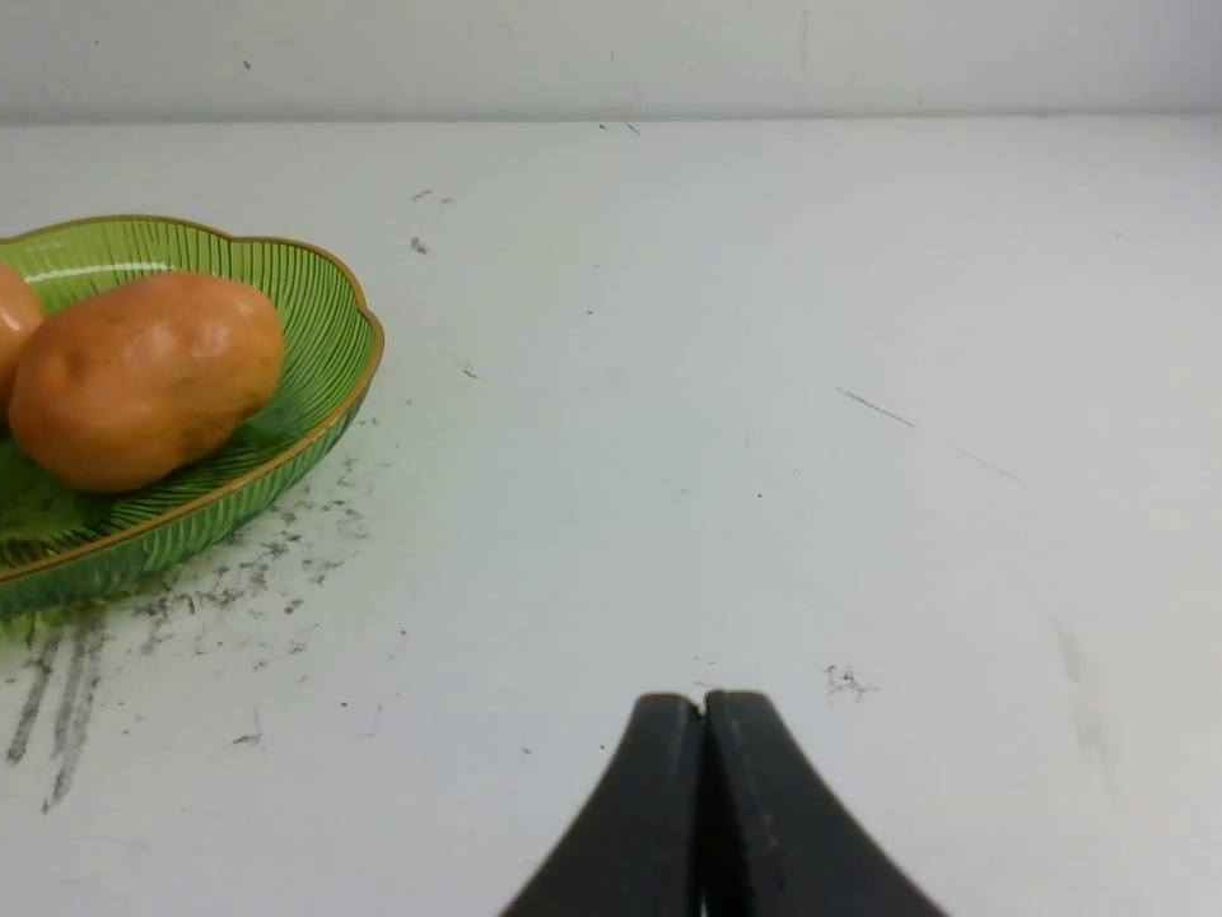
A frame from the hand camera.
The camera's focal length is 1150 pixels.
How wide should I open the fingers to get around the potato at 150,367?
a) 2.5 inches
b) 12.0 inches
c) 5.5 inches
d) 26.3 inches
a
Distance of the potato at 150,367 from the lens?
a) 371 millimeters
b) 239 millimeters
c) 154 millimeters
a
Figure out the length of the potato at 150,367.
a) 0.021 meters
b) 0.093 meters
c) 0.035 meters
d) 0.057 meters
b
